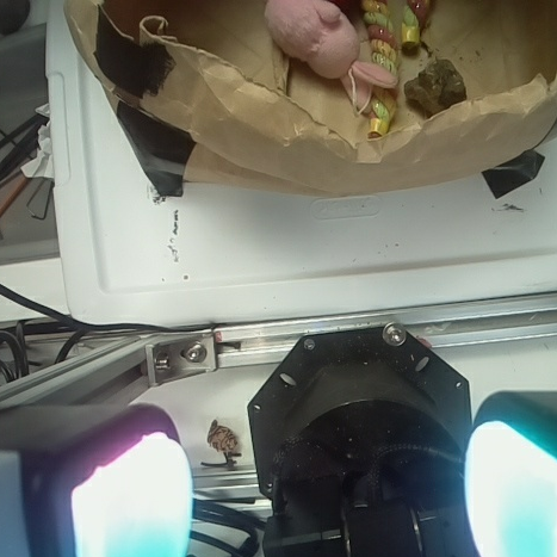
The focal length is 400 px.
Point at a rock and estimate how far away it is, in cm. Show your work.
Location: (438, 87)
Endpoints: (407, 101), (459, 74)
Apparent size = √((459 − 407)² + (101 − 74)²) = 59 px
Physical size ≈ 3.8 cm
Distance = focal length × physical size / apparent size = 400 × 3.8 / 59 = 25.8 cm
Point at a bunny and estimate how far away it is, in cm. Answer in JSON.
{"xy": [321, 36], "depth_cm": 24.3}
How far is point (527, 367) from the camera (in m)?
0.296
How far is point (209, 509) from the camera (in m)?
0.327
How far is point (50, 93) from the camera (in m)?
0.304
